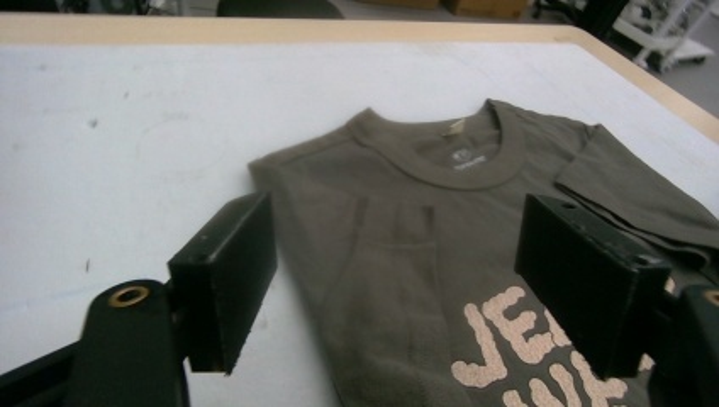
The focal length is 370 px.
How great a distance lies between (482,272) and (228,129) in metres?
0.178

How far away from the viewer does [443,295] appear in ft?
0.613

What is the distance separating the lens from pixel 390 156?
0.789ft

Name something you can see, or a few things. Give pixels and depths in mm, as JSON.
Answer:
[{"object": "shirt", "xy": [440, 195], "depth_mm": 233}]

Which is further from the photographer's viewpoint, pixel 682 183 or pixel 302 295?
pixel 682 183

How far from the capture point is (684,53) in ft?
7.619

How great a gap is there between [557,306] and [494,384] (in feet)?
0.310

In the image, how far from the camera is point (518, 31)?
1.590ft

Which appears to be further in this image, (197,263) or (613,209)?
(613,209)

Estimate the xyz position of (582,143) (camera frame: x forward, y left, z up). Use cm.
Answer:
(30.5, -18.5, 5.1)

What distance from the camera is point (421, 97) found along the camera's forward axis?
12.04 inches

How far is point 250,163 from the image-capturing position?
0.218 m

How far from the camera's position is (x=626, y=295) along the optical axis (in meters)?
0.067

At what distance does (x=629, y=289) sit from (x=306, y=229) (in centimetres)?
15.2

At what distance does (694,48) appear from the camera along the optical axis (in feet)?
7.930

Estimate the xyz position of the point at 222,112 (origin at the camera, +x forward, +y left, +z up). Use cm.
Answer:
(24.6, 9.2, 6.2)

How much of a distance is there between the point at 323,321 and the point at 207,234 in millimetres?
103

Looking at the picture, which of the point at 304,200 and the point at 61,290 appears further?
the point at 304,200
